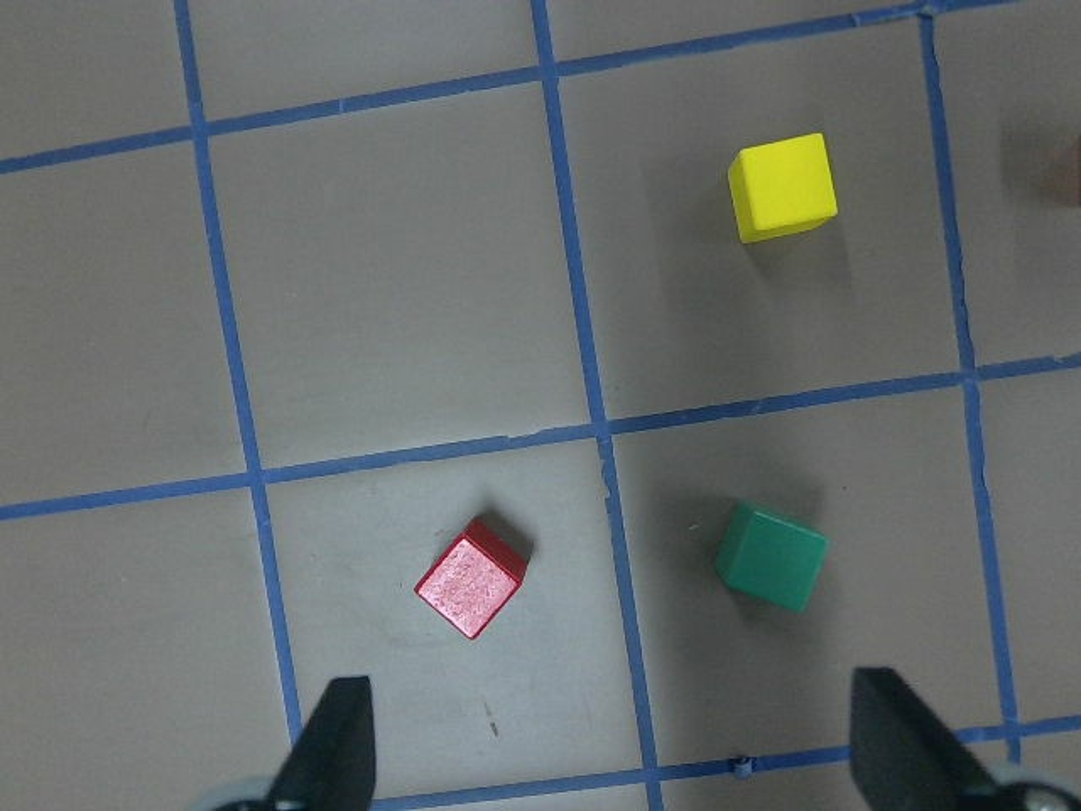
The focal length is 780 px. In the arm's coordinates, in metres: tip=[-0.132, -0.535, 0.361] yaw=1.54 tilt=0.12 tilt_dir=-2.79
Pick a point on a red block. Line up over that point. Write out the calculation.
Red block: at (478, 573)
Going straight down, the gripper lands at: (594, 494)
Offset right in the image: about -0.073 m
Offset up in the image: about -0.043 m
Image right, in the arm's axes = (cos(yaw), sin(yaw)) = (cos(1.54), sin(1.54)) = (0.031, 1.000)
Image up, in the arm's axes = (-sin(yaw), cos(yaw)) = (-1.000, 0.031)
Move = offset right * image right + offset up * image up = -0.073 * (0.031, 1.000) + (-0.043) * (-1.000, 0.031) = (0.041, -0.074) m
Target = tip + move = (-0.132, -0.535) + (0.041, -0.074) = (-0.091, -0.609) m
Distance to move = sqrt(0.041^2 + (-0.074)^2) = 0.085 m
Lined up to begin with (within 0.02 m)? 0.085 >= 0.02, so no
